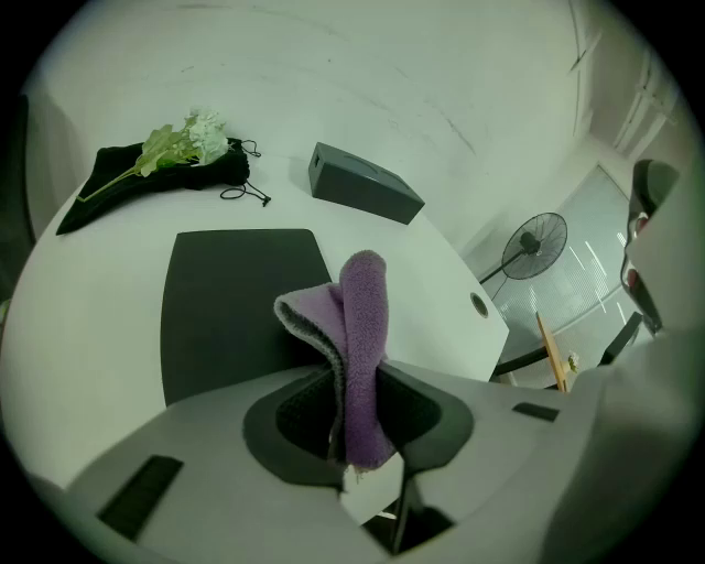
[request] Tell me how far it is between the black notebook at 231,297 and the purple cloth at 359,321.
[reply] The black notebook at 231,297 and the purple cloth at 359,321 are 10.2 centimeters apart.
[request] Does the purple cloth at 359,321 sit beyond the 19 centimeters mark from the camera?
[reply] no
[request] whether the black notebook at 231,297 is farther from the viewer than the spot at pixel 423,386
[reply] yes
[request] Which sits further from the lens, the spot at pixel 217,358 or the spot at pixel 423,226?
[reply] In terms of distance to the camera, between the spot at pixel 423,226 and the spot at pixel 217,358 the larger belongs to the spot at pixel 423,226.
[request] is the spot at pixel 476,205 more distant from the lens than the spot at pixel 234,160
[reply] yes
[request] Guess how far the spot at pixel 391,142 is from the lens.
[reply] In camera coordinates, the spot at pixel 391,142 has a depth of 40.9 centimeters.
